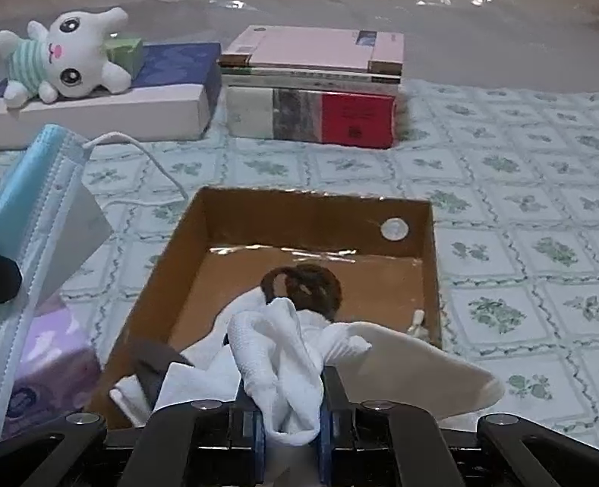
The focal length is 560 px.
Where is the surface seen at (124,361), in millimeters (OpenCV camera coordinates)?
(-116, 78, 360)

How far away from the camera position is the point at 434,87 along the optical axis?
892 mm

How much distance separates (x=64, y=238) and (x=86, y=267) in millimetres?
310

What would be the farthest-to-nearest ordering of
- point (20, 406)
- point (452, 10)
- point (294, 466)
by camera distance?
point (452, 10) > point (20, 406) > point (294, 466)

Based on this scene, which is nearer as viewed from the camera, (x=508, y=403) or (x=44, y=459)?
(x=44, y=459)

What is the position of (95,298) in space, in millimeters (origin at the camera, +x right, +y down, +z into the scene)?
(-184, 49, 489)

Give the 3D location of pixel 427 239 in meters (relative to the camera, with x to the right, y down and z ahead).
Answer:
(0.113, -0.003, 0.494)

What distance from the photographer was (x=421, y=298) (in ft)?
1.584

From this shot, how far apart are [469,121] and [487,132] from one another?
0.131 ft

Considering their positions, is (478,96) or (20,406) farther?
(478,96)

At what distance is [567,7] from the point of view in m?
1.466

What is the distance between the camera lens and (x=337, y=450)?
0.291 feet

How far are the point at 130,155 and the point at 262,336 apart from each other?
625mm

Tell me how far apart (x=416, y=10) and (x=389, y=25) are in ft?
0.637

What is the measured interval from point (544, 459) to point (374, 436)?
1.15 inches

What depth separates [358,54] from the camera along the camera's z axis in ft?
2.336

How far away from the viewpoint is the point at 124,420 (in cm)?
33.4

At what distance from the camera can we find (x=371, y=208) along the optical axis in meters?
0.505

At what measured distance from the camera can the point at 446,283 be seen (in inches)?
19.98

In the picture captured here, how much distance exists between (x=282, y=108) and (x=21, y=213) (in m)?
0.533

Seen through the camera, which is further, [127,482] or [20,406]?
[20,406]

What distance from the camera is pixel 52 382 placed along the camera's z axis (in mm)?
354

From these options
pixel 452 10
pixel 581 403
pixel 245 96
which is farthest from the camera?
pixel 452 10
